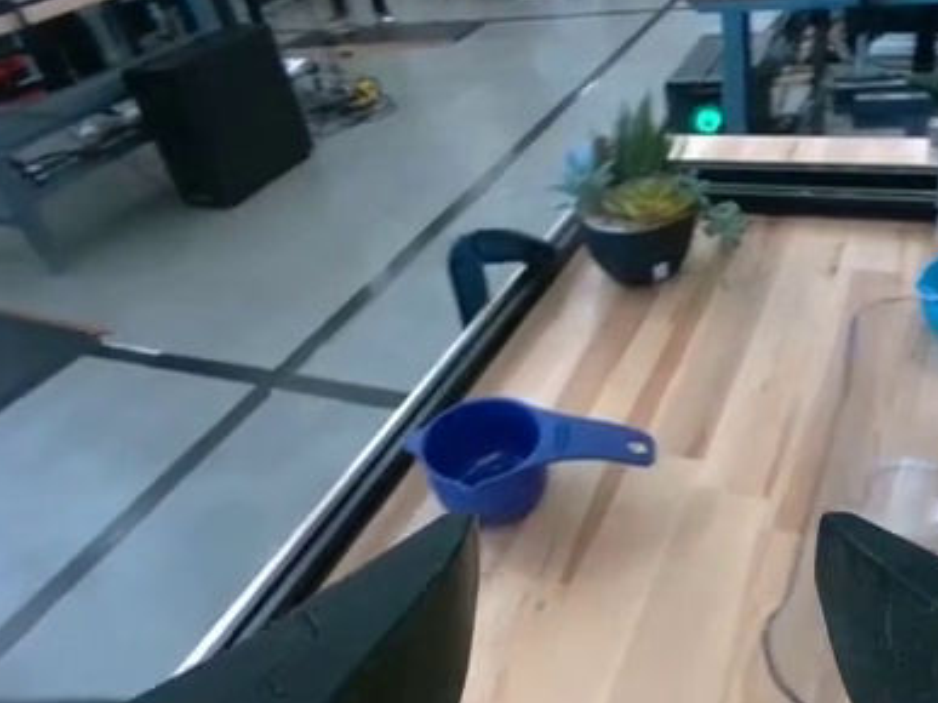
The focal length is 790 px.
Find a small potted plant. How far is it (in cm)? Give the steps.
Location: (638, 199)
Edges: (591, 140), (684, 255)
Apparent span = sqrt((684 - 591)^2 + (255 - 140)^2) = 148 px
Actual span: about 12.0 cm
Depth = focal length * actual span / apparent span = 790 * 12.0 / 148 = 64.1 cm
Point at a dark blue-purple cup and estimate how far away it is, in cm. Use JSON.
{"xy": [488, 447], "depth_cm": 50.4}
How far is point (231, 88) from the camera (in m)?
3.267
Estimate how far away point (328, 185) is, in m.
3.467
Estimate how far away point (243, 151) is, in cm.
339.2
